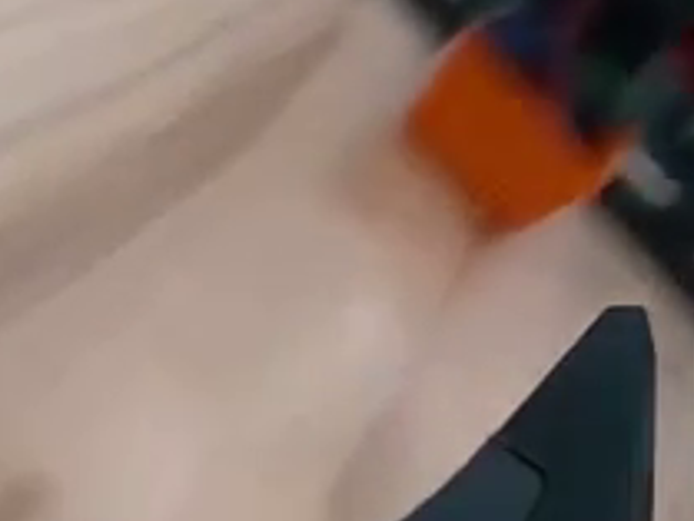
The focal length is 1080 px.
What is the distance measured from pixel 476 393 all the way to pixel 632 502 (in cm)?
42.8

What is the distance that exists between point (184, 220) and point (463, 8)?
42.0cm

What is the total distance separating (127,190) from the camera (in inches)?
16.18

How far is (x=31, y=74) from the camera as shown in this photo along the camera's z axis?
1.362 feet

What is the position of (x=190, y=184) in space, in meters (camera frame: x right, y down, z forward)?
(-0.058, -0.031, 0.440)

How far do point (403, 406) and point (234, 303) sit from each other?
8.4 cm

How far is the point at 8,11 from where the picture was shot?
16.89 inches

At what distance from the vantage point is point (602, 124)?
0.629 meters

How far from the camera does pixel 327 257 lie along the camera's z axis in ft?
1.556

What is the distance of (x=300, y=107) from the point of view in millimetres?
544

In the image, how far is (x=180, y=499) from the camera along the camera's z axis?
1.105ft

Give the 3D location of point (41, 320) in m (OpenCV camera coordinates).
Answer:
(-0.087, 0.017, 0.344)

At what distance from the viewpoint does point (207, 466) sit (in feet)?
1.157

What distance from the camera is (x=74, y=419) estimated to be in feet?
1.081

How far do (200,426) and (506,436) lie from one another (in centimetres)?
29.2

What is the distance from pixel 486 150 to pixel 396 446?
21.6cm

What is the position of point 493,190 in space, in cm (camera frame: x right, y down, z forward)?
(8.2, -3.9, 59.4)
